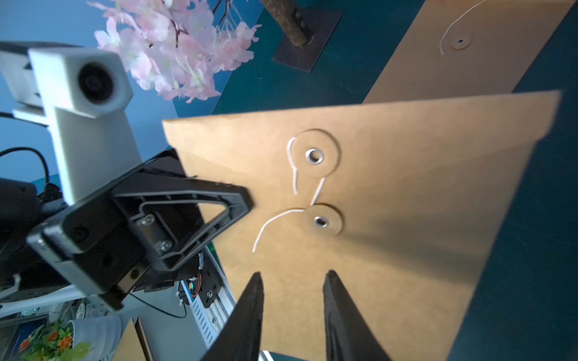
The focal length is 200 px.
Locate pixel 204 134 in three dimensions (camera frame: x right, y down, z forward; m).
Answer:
(-0.047, -0.024, 0.113)

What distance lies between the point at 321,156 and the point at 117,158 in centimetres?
14.1

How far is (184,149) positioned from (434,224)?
0.142m

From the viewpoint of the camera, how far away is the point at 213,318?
0.476m

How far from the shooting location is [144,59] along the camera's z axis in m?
0.203

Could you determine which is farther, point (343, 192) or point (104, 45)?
point (104, 45)

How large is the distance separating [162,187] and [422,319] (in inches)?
7.22

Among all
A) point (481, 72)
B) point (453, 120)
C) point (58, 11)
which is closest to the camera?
point (453, 120)

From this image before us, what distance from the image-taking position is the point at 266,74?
0.540 m

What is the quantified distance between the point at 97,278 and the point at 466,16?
1.668 ft

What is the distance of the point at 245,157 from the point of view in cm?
11.4

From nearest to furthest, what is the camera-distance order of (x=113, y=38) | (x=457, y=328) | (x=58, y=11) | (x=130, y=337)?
(x=457, y=328)
(x=113, y=38)
(x=58, y=11)
(x=130, y=337)

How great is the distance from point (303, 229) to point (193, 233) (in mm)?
83

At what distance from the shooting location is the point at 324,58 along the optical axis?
0.441 m

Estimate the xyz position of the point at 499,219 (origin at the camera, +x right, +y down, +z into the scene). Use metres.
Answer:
(0.095, 0.016, 0.093)

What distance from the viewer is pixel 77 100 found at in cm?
10.4

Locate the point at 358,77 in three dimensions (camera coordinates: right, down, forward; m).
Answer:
(0.135, -0.186, 0.385)

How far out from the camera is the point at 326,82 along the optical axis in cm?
42.4

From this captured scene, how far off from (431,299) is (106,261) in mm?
198

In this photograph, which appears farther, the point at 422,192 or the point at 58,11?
the point at 58,11

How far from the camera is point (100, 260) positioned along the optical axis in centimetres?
12.2

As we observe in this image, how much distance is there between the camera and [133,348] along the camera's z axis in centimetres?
60.9

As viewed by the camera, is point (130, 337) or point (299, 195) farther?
point (130, 337)
